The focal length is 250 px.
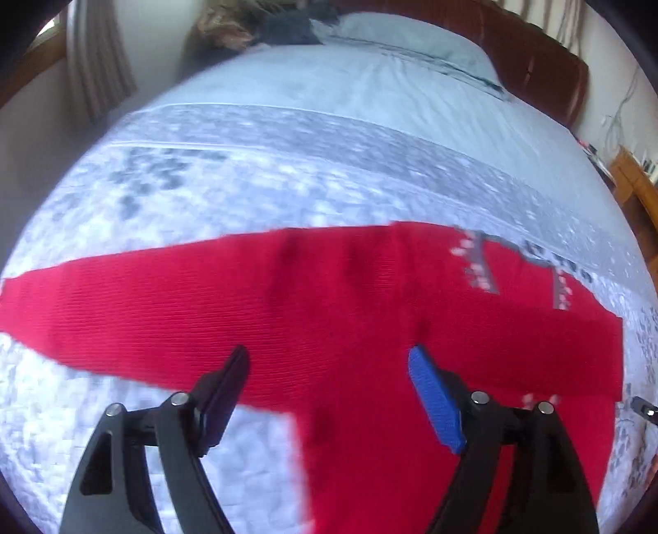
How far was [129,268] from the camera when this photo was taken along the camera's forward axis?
178 mm

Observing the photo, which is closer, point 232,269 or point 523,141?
point 232,269

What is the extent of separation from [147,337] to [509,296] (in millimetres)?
339

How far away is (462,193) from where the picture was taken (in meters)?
0.300

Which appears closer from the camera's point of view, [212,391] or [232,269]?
[212,391]

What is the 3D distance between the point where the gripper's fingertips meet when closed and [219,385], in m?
0.066

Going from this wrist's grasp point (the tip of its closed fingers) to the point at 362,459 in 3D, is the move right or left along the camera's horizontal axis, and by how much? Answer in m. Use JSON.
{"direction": "right", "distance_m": 0.023}

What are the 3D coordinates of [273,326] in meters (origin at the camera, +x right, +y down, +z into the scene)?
(-0.039, 0.034, 0.176)

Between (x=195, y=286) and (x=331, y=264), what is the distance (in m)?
0.112

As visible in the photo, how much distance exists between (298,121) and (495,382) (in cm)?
41.5

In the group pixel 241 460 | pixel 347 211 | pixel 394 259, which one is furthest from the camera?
pixel 347 211

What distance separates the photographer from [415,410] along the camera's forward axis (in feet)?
0.499

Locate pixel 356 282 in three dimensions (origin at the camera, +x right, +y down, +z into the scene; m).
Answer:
(0.023, 0.003, 0.202)

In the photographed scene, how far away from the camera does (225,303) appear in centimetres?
17.8

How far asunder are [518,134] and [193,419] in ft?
2.834

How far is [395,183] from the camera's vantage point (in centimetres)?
28.2

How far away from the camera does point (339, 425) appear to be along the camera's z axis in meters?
0.146

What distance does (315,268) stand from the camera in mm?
202

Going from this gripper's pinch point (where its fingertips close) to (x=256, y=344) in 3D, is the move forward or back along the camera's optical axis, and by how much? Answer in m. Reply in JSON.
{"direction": "forward", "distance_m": 0.037}

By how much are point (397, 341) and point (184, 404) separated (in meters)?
0.152

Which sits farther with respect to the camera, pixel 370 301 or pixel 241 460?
pixel 370 301

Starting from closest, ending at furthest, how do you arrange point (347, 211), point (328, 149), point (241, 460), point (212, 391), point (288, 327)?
point (212, 391), point (241, 460), point (288, 327), point (347, 211), point (328, 149)

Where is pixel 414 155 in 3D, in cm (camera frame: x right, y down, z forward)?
(12.8, -18.3, 32.6)

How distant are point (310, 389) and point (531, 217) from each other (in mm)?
417

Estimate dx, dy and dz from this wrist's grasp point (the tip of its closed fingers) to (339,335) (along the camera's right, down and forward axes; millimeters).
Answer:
(8, 6, 48)

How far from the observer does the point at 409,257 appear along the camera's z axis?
0.223 m

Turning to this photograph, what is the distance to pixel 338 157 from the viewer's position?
0.962 ft
